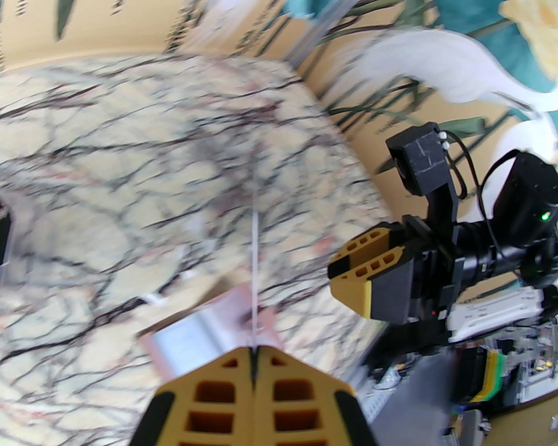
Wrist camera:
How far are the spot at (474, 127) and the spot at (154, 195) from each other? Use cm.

71.2 centimeters

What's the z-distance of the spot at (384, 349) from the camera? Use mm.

472 millimeters

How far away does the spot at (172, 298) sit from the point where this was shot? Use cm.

33.4 centimeters

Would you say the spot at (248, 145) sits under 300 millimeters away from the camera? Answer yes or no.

no

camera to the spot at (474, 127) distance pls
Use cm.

51.8 centimeters

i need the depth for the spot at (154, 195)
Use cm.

38.3 centimeters

